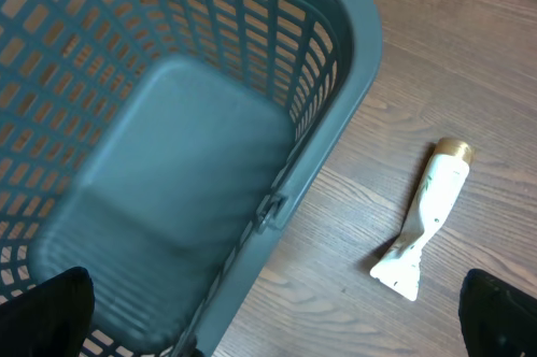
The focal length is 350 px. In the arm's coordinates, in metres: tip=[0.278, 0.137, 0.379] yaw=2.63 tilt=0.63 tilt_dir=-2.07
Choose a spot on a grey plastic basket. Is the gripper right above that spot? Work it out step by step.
Grey plastic basket: pixel (213, 60)
Spot straight below the gripper: (271, 255)
Gap right in the image: about -0.083 m
Gap up in the image: about 0.236 m
Image right, in the arm's axes = (cos(yaw), sin(yaw)) = (cos(2.63), sin(2.63)) = (-0.872, 0.490)
Image up, in the arm's axes = (-sin(yaw), cos(yaw)) = (-0.490, -0.872)
Move = gap right * image right + gap up * image up = -0.083 * (-0.872, 0.490) + 0.236 * (-0.490, -0.872) = (-0.043, -0.246) m
Goal = tip + move = (0.278, 0.137) + (-0.043, -0.246) = (0.235, -0.109) m
Distance to move = sqrt((-0.043)^2 + (-0.246)^2) = 0.250 m
Lined up (within 0.02 m)? 0.250 >= 0.02, so no
